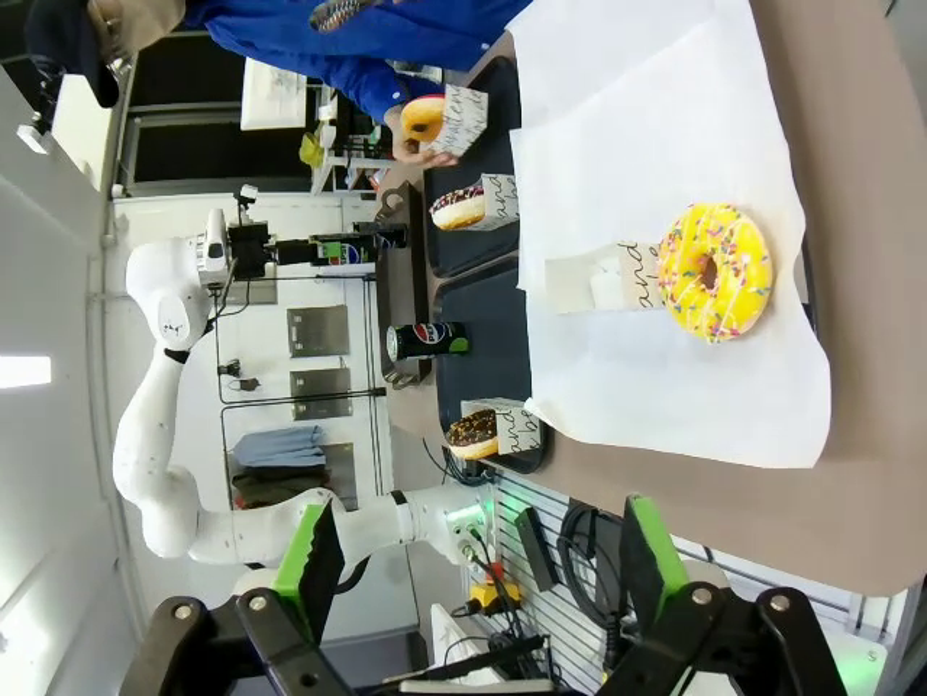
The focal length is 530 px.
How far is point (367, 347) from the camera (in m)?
3.31
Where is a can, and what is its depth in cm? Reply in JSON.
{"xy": [413, 341], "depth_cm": 76.1}
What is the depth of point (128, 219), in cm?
290.5
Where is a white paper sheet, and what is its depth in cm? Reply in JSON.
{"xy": [677, 129], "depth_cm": 33.8}
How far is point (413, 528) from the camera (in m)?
1.09
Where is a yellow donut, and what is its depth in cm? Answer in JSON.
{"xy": [716, 242], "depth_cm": 29.5}
